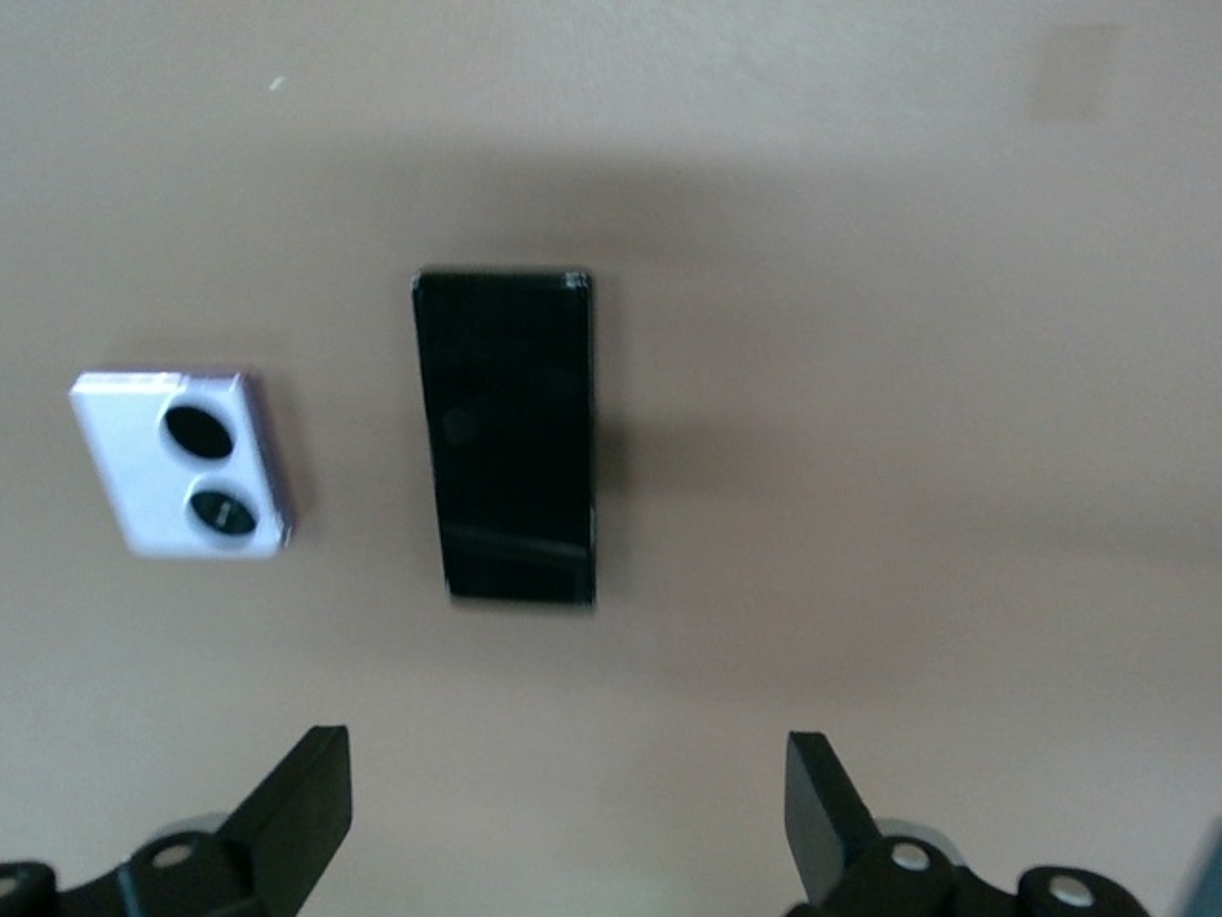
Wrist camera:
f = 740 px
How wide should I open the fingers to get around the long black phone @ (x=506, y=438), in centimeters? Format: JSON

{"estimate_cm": 7.1}

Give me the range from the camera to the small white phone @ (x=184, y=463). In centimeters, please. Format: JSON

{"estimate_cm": 32.7}

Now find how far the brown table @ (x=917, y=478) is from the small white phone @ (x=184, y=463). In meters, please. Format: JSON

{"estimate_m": 0.324}

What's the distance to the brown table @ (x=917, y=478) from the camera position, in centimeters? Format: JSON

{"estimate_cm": 32.3}

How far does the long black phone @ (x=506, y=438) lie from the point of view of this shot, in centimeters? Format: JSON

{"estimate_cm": 31.7}

